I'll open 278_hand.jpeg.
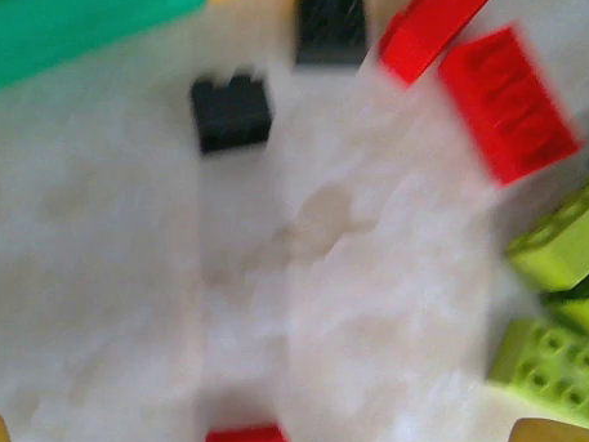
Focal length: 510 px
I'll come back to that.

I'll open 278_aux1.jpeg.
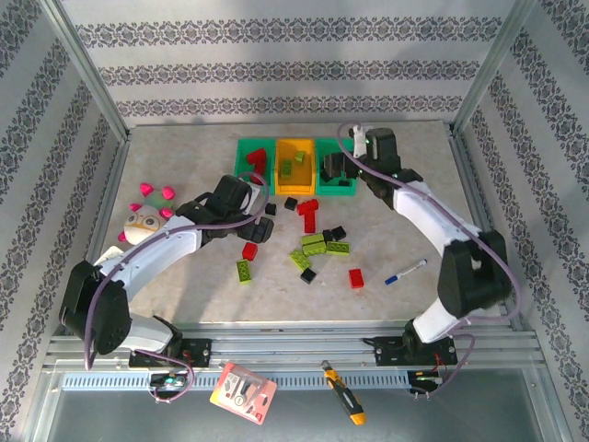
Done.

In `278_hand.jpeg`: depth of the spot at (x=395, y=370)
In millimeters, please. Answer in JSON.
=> {"answer_mm": 220}
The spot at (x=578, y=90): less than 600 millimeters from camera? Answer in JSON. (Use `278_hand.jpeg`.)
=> {"answer": true}
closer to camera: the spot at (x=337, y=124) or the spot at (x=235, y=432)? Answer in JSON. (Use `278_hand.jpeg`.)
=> {"answer": "spot at (x=235, y=432)"}
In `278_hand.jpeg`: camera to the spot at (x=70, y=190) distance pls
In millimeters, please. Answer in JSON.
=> {"answer_mm": 218}
